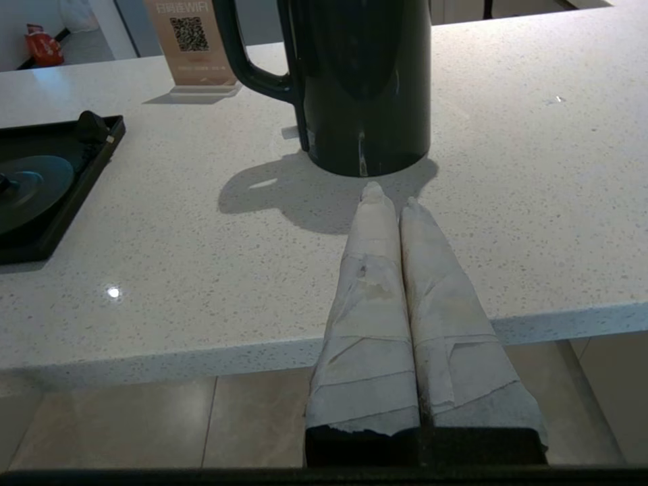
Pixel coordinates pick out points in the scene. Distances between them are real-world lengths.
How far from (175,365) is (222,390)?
97.2 cm

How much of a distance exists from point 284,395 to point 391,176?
0.912 meters

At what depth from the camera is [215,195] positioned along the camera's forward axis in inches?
17.82

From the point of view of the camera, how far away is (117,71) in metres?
0.735

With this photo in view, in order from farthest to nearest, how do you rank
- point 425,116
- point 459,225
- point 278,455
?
point 278,455 → point 425,116 → point 459,225

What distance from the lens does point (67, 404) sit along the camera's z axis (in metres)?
1.258

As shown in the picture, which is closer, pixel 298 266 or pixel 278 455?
pixel 298 266

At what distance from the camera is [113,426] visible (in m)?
1.192

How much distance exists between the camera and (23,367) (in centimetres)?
33.3

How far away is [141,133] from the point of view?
0.567m

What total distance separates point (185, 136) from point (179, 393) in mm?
908

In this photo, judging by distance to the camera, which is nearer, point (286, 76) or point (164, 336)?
point (164, 336)

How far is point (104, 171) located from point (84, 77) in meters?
0.317

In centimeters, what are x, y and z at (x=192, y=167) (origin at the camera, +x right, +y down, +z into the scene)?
(-14.4, -8.4, 49.6)

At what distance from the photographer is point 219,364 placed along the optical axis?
328mm

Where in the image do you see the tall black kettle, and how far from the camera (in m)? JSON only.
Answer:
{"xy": [365, 81], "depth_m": 0.379}

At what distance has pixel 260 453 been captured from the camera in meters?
1.092

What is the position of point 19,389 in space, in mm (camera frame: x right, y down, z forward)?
(-229, 111, 346)
